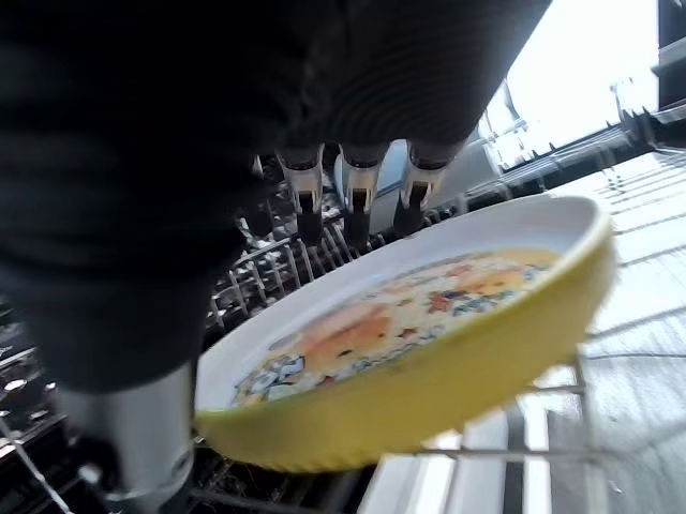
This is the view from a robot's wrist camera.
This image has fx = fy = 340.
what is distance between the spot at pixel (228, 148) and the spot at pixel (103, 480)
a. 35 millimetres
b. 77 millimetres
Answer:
b
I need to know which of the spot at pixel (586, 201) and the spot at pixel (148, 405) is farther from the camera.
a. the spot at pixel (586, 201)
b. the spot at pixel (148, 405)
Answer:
a
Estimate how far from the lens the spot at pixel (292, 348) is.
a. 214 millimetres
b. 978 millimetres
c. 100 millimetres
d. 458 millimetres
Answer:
a
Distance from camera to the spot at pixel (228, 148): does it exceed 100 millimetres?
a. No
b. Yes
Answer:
a
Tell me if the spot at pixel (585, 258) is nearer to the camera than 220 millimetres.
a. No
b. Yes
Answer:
b
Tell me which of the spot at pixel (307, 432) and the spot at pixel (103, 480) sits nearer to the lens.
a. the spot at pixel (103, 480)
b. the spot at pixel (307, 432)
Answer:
a
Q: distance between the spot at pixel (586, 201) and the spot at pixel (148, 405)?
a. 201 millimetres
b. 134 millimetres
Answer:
a
